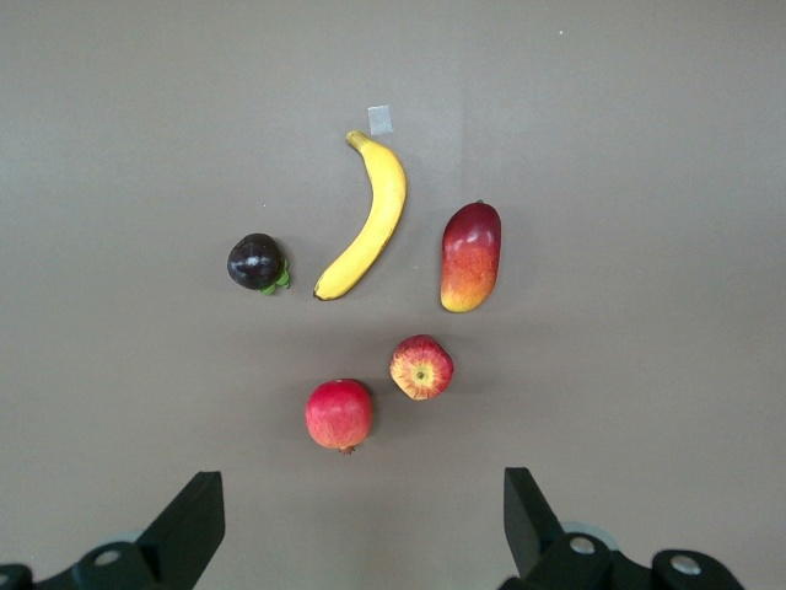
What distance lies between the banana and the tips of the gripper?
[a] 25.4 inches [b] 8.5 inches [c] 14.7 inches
c
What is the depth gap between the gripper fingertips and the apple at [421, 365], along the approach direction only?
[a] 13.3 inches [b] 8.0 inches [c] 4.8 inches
a
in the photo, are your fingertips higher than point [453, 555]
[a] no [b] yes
b
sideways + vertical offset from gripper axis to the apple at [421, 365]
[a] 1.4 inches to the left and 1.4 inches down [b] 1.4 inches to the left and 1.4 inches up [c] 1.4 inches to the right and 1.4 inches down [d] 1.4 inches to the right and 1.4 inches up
c
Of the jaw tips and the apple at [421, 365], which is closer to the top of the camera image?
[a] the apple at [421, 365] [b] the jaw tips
a
